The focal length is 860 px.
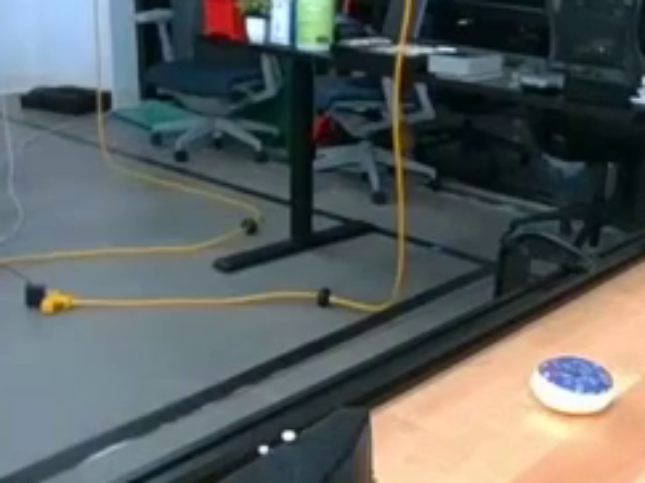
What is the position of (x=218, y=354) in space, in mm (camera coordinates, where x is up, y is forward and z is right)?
(-321, 2499, -278)

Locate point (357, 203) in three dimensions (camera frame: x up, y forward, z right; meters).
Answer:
(0.171, 3.958, 0.172)

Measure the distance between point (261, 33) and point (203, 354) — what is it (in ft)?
3.144

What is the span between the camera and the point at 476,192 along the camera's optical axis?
4.265 metres

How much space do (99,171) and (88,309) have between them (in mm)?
1610

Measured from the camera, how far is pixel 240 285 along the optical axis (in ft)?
9.815

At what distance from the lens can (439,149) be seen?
4304 mm

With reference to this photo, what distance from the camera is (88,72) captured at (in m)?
5.190

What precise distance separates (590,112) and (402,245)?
141.3cm

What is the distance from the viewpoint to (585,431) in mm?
472

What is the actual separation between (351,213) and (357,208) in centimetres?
9.8

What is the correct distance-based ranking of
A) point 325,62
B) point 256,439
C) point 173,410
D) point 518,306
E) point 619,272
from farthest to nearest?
point 325,62
point 173,410
point 619,272
point 518,306
point 256,439

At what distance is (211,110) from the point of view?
202.03 inches

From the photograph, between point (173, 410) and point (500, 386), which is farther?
point (173, 410)

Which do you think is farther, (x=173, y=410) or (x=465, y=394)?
(x=173, y=410)

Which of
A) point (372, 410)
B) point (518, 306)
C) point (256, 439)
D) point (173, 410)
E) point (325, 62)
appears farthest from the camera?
point (325, 62)

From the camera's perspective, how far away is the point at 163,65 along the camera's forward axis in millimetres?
5117

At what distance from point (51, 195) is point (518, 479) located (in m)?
3.632

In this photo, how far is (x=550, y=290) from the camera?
64.9 centimetres

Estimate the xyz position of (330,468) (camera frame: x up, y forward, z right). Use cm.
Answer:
(-2.3, 8.5, 0.1)

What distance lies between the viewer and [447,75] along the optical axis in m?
2.235

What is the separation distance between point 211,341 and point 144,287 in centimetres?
45.9

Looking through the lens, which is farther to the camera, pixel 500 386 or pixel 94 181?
pixel 94 181
